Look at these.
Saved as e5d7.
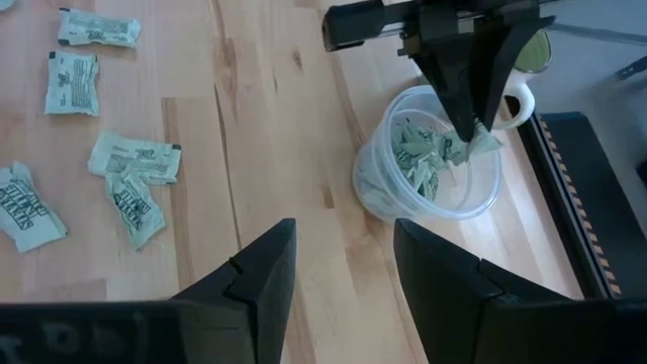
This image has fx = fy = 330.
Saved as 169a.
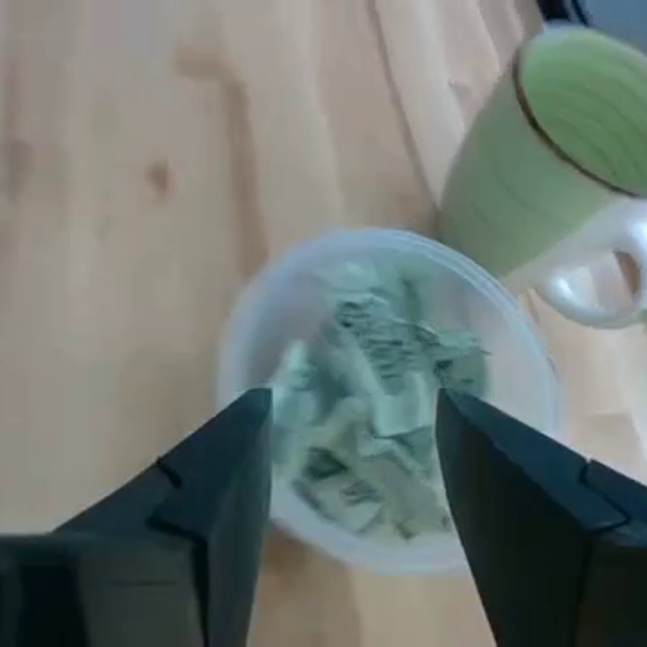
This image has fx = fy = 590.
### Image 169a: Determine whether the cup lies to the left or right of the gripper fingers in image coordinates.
right

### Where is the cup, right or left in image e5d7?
right

